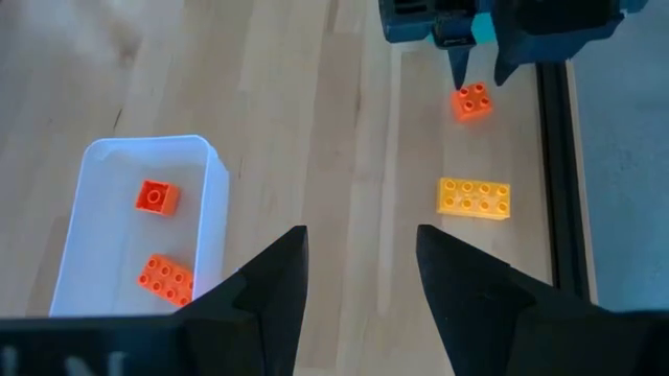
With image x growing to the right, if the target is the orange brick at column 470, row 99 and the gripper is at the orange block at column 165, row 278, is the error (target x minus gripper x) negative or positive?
positive
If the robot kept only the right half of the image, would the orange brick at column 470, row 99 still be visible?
yes
